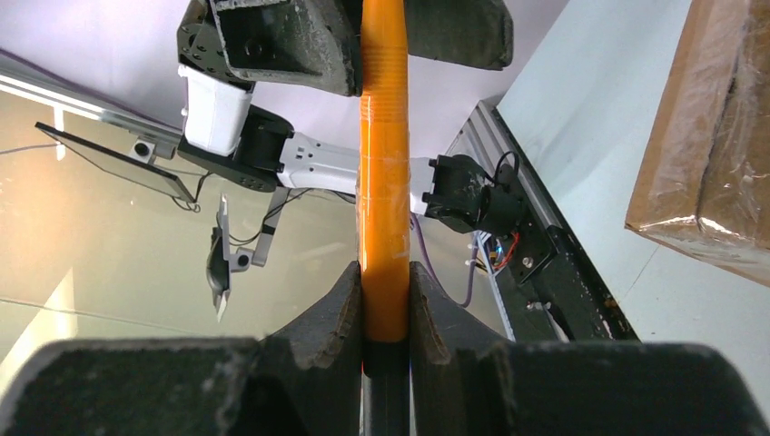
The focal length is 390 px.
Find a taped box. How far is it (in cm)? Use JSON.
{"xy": [698, 209], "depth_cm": 17.2}
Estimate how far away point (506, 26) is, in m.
0.110
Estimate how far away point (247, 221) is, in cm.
88.8
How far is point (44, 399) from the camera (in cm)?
3.2
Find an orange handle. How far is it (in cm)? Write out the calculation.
Location: (383, 193)
Edges: (360, 171), (408, 171)
Apparent span = 408 - 360 = 48 px
Physical span ≈ 1.4 cm
Depth = focal length · physical span / apparent span = 390 · 1.4 / 48 = 11.4 cm
